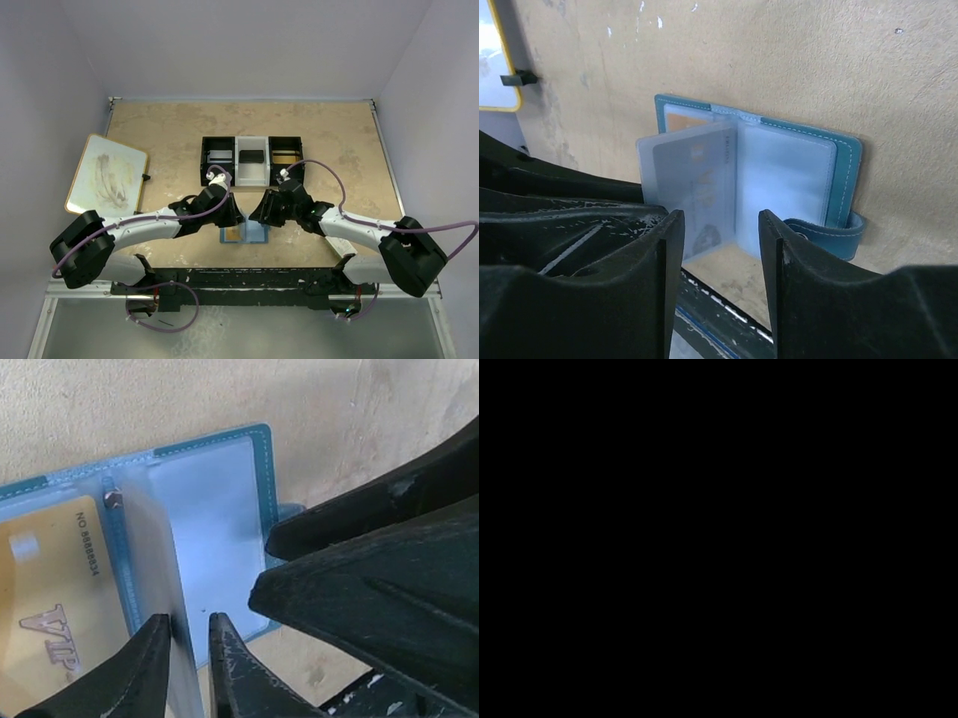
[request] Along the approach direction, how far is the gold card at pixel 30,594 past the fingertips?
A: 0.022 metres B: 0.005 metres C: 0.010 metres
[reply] A
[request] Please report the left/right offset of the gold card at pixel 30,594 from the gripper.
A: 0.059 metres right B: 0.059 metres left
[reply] B
